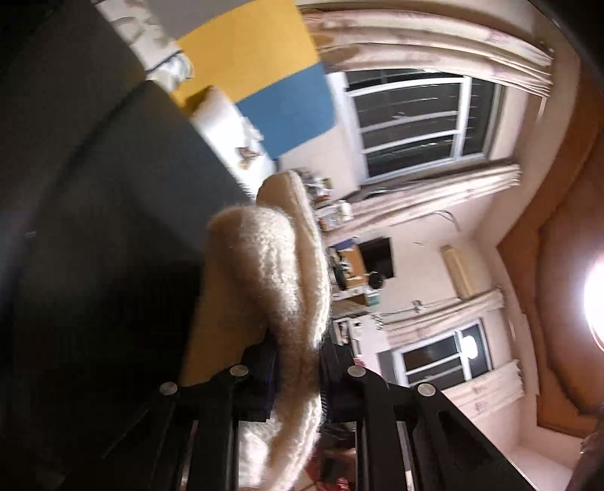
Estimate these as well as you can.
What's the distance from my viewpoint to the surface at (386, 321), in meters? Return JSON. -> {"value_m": 2.907}
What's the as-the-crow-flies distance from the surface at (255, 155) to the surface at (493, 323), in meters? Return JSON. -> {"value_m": 3.452}
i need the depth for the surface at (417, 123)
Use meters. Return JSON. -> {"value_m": 1.312}
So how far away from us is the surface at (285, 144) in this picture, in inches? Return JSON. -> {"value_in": 39.1}
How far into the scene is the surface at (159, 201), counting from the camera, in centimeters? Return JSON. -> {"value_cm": 22.7}
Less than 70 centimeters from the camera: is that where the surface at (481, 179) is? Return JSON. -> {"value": false}
